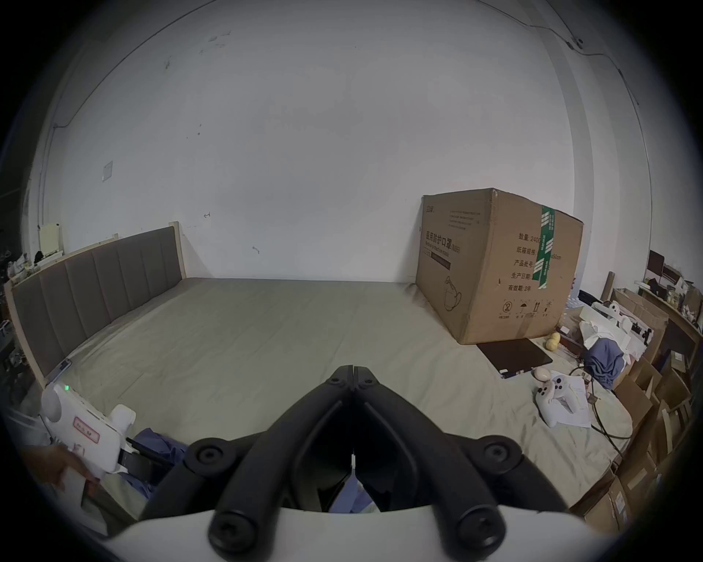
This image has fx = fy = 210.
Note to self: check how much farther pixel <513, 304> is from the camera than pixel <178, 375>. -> roughly 165 millimetres
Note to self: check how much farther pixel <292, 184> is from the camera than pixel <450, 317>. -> roughly 294 millimetres
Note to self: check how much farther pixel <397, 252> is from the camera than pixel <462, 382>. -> roughly 683 millimetres
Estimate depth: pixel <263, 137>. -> roughly 896 millimetres
